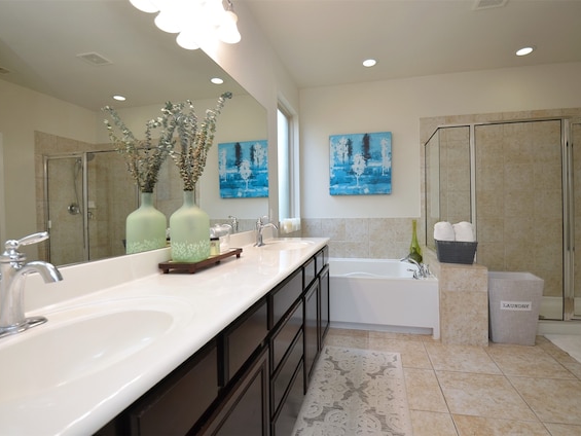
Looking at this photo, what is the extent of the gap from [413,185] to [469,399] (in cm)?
220

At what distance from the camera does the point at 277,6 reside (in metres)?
2.08

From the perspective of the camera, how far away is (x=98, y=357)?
0.68 meters

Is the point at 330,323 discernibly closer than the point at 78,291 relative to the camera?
No

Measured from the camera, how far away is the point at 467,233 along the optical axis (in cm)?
223

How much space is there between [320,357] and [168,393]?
1.72 m

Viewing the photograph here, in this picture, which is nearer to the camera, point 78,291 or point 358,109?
point 78,291

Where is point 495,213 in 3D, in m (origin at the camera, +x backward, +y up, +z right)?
(-2.89, 0.05, 2.18)

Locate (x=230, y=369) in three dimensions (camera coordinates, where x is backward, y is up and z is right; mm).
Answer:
(-730, -385, -149)

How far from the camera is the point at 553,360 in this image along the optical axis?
72.4 inches

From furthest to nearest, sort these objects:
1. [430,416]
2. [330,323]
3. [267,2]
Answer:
[330,323] → [267,2] → [430,416]

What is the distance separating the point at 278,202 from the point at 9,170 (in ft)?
6.33

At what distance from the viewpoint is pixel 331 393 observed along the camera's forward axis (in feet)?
5.35

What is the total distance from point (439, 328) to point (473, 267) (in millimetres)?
552

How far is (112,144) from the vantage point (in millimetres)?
1042

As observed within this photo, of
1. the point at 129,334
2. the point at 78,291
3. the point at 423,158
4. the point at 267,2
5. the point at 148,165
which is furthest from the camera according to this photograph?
the point at 423,158

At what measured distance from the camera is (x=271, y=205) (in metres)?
2.39

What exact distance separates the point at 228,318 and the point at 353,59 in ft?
9.51

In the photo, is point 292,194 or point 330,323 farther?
point 292,194

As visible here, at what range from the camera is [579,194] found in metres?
2.58

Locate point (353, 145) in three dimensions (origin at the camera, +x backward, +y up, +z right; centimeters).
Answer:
(-329, 85, 74)

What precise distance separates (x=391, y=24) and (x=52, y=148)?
2482mm

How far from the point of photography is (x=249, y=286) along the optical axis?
0.93 meters
